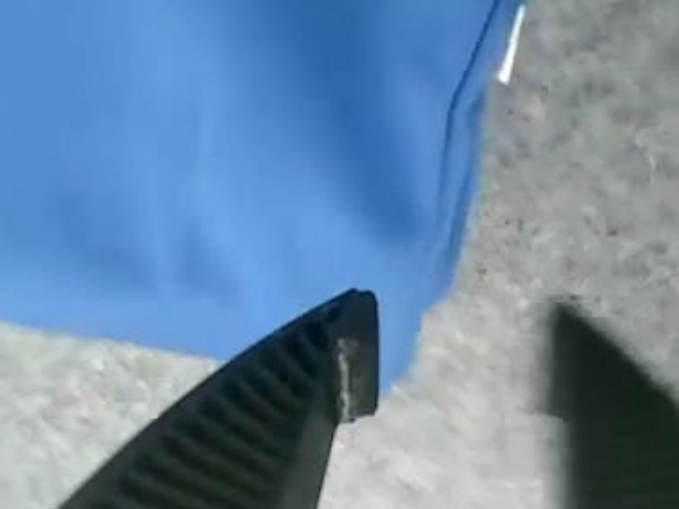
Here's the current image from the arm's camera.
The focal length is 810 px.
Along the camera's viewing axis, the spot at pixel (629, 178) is 7.2 inches out.
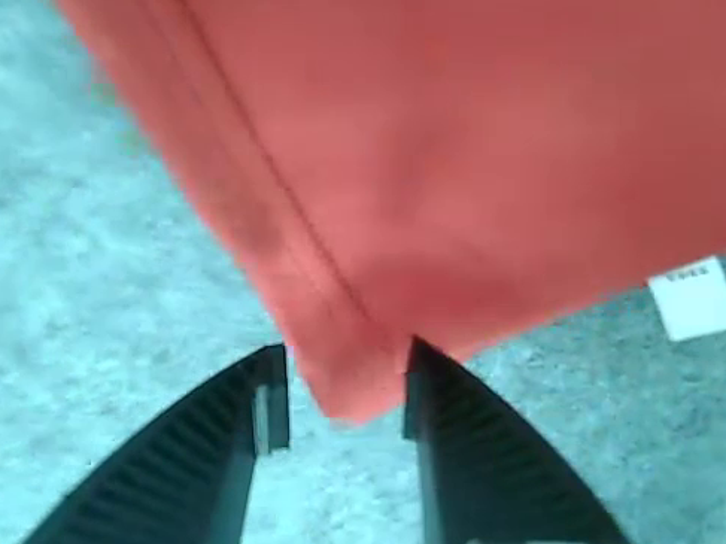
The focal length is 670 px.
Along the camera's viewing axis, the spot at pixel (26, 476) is 6.8 inches out.
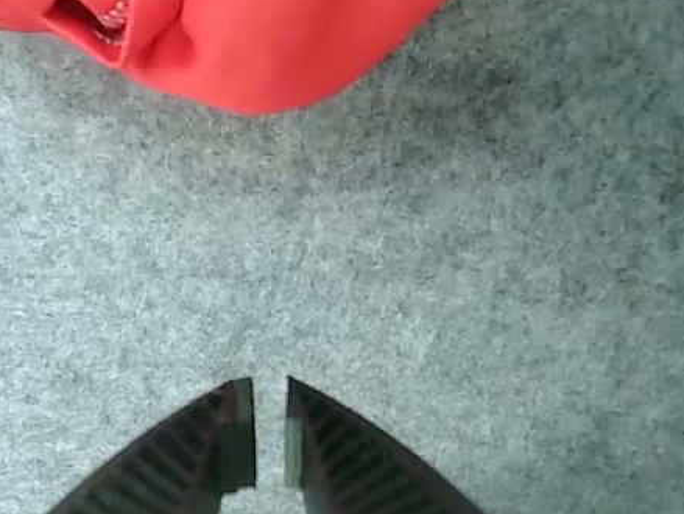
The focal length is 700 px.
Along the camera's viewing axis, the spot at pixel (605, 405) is 8.7 inches out.
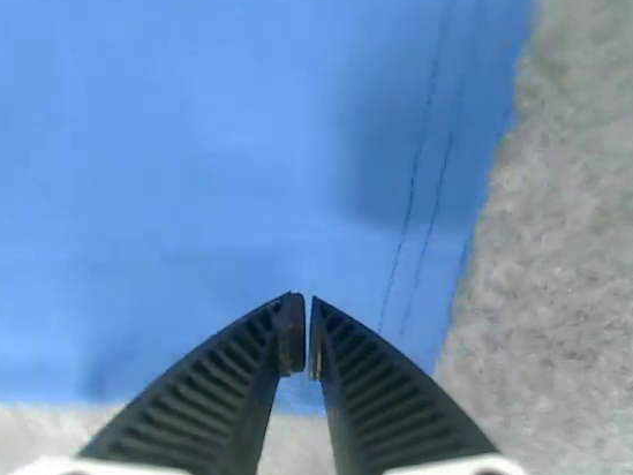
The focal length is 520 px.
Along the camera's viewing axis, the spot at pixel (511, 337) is 7.5 inches out.
